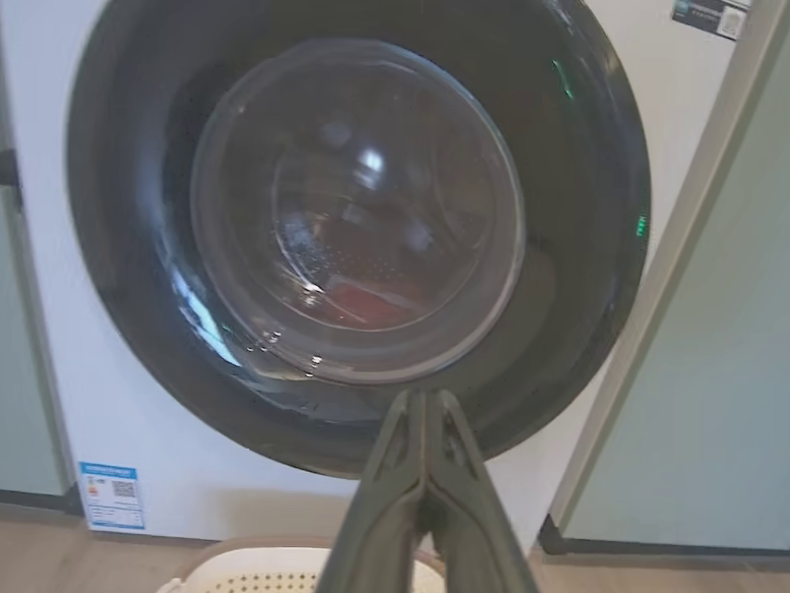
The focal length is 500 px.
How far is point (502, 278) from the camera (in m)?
0.507
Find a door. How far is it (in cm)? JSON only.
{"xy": [598, 196], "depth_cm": 45.5}
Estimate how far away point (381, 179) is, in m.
0.483
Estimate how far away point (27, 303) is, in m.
0.496
